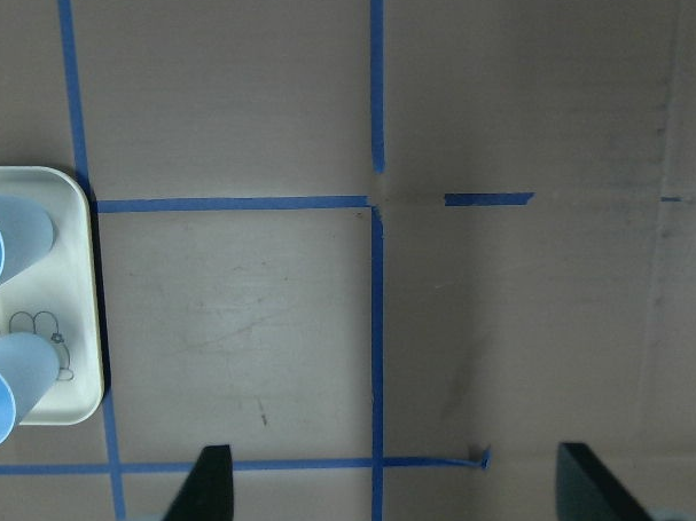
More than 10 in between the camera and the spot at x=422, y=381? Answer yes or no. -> yes
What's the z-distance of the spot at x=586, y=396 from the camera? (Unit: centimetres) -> 47.5 cm
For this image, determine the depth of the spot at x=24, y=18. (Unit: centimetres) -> 40.9 cm
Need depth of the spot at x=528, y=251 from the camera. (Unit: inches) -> 17.6 in
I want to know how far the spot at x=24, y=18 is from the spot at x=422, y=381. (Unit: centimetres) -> 43.6 cm
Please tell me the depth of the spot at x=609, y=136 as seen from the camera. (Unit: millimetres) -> 428 mm
